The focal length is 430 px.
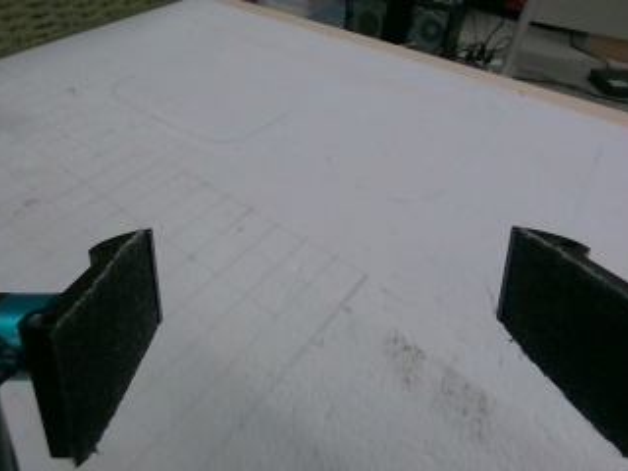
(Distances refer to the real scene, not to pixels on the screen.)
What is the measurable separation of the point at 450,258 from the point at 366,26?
1.57 meters

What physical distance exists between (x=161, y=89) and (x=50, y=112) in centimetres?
8.7

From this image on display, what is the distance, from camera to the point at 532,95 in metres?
0.38

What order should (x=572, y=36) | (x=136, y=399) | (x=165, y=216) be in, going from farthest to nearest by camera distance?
(x=572, y=36) > (x=165, y=216) > (x=136, y=399)

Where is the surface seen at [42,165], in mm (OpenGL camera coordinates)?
(-177, 45, -265)

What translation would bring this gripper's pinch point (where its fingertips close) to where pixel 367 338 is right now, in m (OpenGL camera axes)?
(0.023, -0.040, -0.080)

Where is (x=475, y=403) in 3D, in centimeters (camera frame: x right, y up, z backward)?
(6.5, -6.8, -17.6)

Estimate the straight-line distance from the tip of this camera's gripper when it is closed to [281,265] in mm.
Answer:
109

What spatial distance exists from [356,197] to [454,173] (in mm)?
73

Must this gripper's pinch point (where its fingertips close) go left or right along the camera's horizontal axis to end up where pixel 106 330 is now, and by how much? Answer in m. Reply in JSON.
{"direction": "left", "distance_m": 0.038}

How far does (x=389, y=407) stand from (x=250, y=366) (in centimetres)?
5.9

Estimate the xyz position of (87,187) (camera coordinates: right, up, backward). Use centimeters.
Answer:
(-13.9, 3.0, -25.2)

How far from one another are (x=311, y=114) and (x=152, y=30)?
23.6 cm

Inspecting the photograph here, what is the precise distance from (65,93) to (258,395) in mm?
303

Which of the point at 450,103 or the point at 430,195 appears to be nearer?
the point at 430,195

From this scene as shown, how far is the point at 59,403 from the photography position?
6.1cm

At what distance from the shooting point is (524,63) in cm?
202.0

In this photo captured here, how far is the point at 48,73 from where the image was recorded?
35.6 cm

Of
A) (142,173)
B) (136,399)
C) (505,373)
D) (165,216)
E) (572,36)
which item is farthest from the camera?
(572,36)

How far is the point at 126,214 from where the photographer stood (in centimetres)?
23.8

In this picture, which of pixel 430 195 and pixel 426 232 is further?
pixel 430 195

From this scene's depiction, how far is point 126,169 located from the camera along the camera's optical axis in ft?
0.88

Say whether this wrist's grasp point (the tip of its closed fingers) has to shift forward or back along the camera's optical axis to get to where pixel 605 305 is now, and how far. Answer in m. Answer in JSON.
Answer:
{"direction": "back", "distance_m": 0.037}

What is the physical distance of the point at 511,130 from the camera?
330mm

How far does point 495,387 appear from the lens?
0.18m

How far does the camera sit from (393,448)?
16.1 cm

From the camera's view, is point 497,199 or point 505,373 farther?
point 497,199
